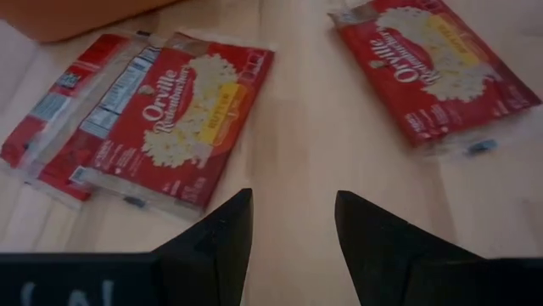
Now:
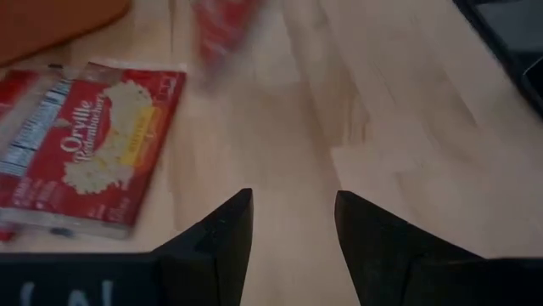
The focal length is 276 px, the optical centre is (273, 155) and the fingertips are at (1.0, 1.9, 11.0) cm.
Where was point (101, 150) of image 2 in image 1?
[181, 122]
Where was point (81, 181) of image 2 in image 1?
[158, 152]
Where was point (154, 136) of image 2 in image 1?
[236, 115]
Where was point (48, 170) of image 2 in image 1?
[129, 136]
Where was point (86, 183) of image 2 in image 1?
[163, 155]
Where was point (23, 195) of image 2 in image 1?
[104, 157]
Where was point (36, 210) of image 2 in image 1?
[114, 175]
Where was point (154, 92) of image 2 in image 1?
[240, 68]
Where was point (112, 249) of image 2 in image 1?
[180, 228]
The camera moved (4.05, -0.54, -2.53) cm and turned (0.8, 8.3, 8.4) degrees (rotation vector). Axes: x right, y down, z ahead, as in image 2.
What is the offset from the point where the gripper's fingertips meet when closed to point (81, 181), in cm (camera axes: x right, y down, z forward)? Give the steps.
In image 1: (158, 152)
Lens distortion: small, but there's too little parallax to triangulate reliably
Depth: about 23.0 cm
Right of the camera: about -16.3 cm
Down from the camera: about 2.2 cm
Offset = (right, down, depth) - fingertips = (-16.3, 2.2, 23.0) - (1.0, 1.9, 11.0) = (-17.3, 0.3, 12.0) cm
Between the fingers? no
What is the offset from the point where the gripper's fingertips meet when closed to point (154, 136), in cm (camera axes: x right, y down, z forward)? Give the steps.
In image 1: (236, 115)
Lens distortion: small
With the camera's turn undone = (236, 115) rotated by (-0.8, -8.3, -8.4) degrees = (189, 127)
Shift in x = 189 - 154 = 35 px
Pixels from centre = 189 - 273 = -84 px
Depth = (focal length * move right - pixels from centre * move ahead) / shift = (276 * 4.05 - (-84) * (-2.53)) / 35 = (1117.8 - 212.52) / 35 = 905.28 / 35 = 25.9 cm
Right of the camera = (x - centre x) * depth / focal length = (154 - 273) * 25.9 / 276 = -11.2 cm
Down from the camera = (y - centre y) * depth / focal length = (136 - 155) * 25.9 / 276 = -1.8 cm
Offset = (right, down, depth) - fingertips = (-11.2, -1.8, 25.9) - (1.0, 1.9, 11.0) = (-12.2, -3.7, 14.9) cm
Between the fingers? no
